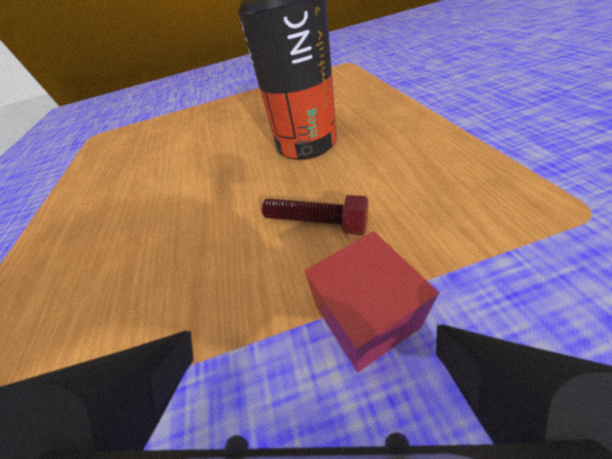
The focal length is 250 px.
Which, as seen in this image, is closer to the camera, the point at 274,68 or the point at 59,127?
the point at 274,68

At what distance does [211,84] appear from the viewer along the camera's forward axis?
1.544ft

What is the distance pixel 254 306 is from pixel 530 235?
0.585ft

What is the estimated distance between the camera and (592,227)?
6.01 inches

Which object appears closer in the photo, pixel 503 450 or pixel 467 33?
pixel 503 450

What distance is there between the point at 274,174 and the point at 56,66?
660 millimetres

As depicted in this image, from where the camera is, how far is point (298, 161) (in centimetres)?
25.0

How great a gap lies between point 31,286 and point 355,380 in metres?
0.257

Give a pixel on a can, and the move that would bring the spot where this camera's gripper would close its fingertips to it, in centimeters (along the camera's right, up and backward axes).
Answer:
(293, 72), offset (-1.3, 16.9, -8.2)

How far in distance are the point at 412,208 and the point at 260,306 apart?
12.9 centimetres

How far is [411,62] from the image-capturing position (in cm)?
37.8

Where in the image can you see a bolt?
(322, 212)

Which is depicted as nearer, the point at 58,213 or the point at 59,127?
the point at 58,213

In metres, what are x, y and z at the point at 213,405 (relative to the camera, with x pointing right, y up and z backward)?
(-0.046, -0.088, -0.123)

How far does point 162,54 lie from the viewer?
57.2 centimetres

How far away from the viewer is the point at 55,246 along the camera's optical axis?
0.740ft

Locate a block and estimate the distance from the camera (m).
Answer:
[370, 298], 0.103 m

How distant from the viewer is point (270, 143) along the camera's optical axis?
0.285 metres

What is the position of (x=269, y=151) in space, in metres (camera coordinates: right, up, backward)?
(-0.041, 0.086, -0.273)

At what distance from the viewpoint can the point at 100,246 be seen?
0.215 meters
